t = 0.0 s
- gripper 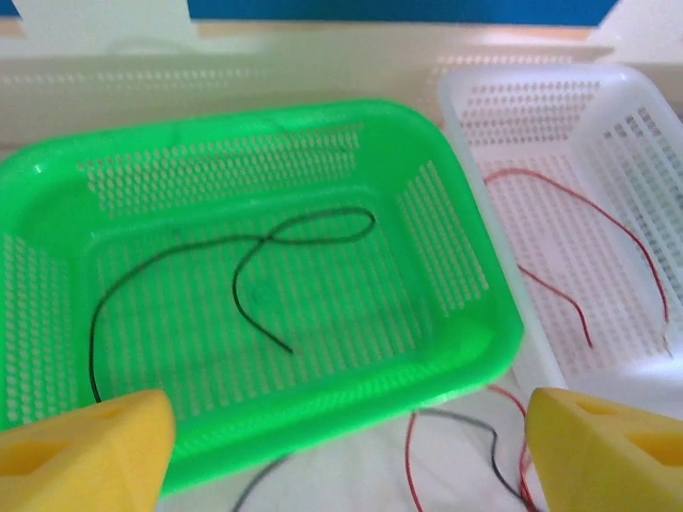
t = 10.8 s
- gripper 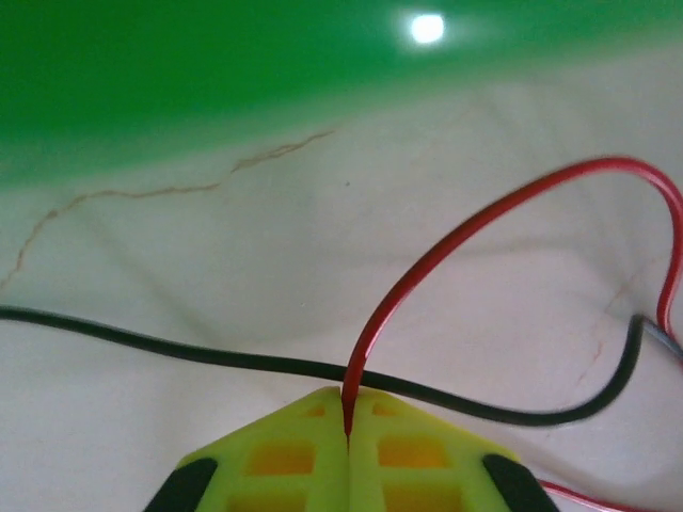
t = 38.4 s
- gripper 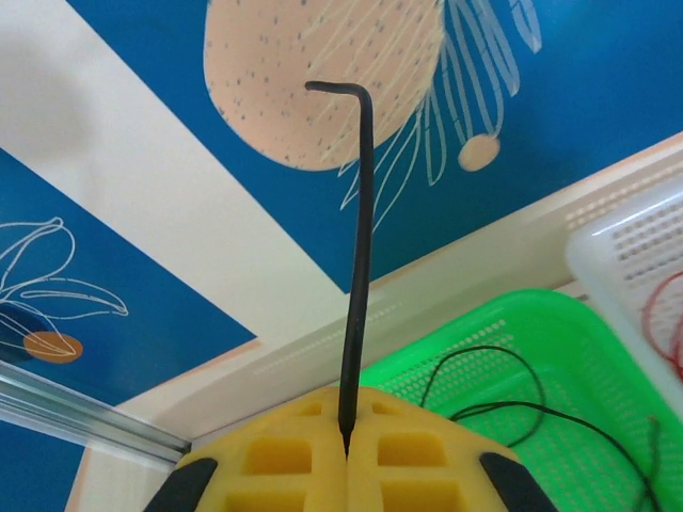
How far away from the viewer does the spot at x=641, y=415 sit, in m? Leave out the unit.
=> 0.318
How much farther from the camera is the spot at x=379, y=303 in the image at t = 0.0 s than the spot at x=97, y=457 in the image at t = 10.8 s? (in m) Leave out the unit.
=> 0.299
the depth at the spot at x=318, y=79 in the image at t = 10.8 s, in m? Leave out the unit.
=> 0.102
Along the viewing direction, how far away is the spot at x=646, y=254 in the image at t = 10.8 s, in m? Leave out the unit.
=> 0.129
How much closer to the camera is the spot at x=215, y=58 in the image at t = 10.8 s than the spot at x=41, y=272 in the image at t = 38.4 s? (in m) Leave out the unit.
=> 0.302
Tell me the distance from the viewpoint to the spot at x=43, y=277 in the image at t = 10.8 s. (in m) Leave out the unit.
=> 0.098
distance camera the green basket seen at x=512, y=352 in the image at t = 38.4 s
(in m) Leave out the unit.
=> 0.411
